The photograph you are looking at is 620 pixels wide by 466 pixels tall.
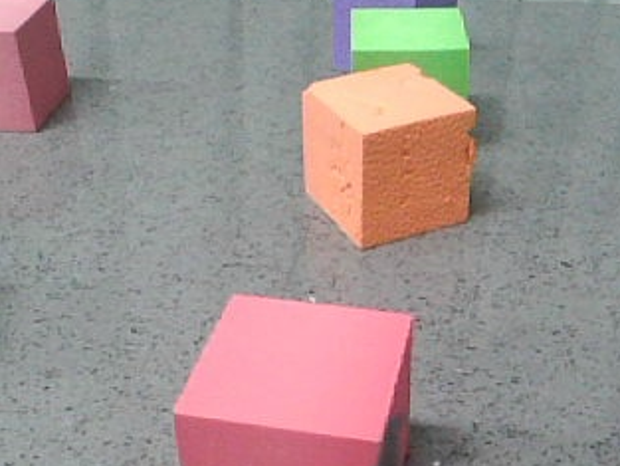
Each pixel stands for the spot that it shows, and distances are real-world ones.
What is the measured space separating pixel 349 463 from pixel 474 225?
8.90 inches

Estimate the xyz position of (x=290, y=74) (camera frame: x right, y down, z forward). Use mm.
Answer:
(-13, -102, 642)

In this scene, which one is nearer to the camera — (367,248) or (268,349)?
(268,349)

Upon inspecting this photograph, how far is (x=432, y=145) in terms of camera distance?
447 millimetres

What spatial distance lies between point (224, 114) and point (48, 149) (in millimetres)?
105

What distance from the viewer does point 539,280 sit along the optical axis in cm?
43.4

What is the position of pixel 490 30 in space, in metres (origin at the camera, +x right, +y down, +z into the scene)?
(0.128, -0.143, 0.701)

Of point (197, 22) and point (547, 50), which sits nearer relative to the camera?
point (547, 50)

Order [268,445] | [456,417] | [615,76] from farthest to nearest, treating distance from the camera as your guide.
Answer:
[615,76] → [456,417] → [268,445]

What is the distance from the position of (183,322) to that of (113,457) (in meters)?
0.08

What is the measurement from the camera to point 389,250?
0.46 m

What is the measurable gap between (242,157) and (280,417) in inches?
11.27

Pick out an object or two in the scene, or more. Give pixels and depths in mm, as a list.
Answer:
- red cube [292, 421]: 274 mm

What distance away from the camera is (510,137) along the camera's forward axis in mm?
557

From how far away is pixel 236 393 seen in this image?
0.935 ft

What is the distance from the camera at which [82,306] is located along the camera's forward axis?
1.405 feet

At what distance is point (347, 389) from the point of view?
0.28 m

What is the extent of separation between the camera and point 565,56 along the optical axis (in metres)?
0.66
